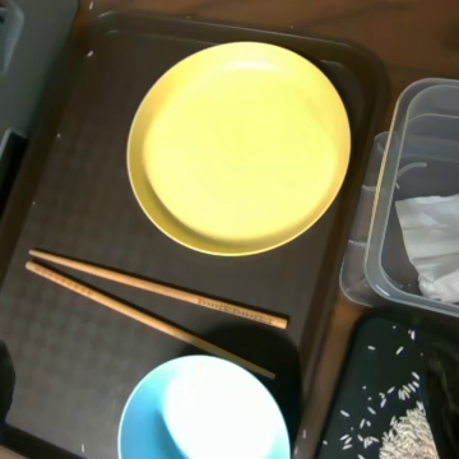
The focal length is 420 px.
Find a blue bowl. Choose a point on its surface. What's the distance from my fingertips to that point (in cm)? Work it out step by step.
Where the fingertips would meet: pixel (211, 379), depth ≈ 9.5 cm
Blue bowl: pixel (168, 431), depth ≈ 32.6 cm
Forward = object depth - fingertip depth = 32.6 - 9.5 = 23.1 cm
Right of the fingertips ≈ -3.4 cm
Down from the fingertips ≈ 12.6 cm
Straight-line distance = sqrt(forward^2 + right^2 + down^2) = sqrt(23.1^2 + (-3.4)^2 + 12.6^2) = 26.5 cm
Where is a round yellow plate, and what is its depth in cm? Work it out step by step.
Pixel: (239, 142)
Edges: (128, 148), (349, 148)
Size in pixels = 349 - 128 = 221 px
Physical size ≈ 18.8 cm
Distance from the camera = focal length * physical size / size in pixels = 420 * 18.8 / 221 = 35.7 cm
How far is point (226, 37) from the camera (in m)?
0.39
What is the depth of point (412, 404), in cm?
29.9
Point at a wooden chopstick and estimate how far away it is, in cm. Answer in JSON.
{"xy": [89, 268], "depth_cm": 37.0}
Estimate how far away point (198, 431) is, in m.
0.32
